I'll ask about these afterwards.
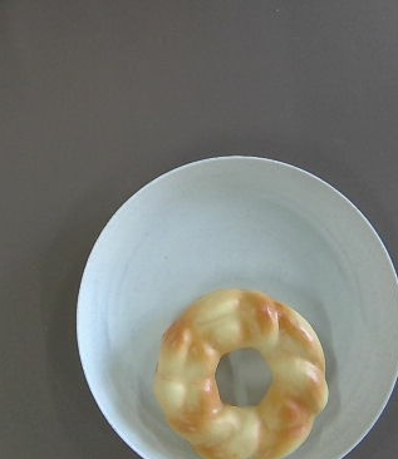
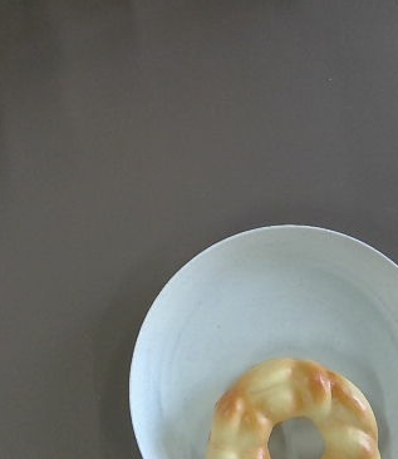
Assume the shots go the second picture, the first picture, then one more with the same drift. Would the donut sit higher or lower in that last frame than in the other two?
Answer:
Higher
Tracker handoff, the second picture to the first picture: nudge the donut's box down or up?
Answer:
Up
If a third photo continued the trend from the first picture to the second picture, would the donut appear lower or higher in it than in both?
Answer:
Lower
